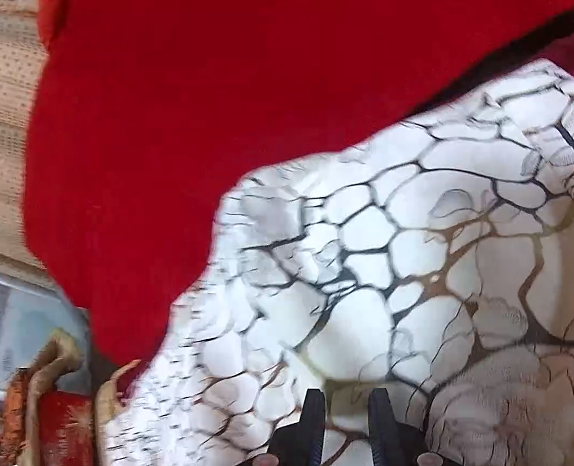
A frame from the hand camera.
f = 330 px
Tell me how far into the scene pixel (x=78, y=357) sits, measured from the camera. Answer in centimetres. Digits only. 90.5
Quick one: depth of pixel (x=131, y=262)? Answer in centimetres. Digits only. 52.3
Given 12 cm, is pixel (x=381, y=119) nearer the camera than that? No
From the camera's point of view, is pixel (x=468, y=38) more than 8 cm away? Yes
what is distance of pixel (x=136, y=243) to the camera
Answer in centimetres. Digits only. 49.2
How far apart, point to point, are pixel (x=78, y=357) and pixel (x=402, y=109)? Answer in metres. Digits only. 1.134
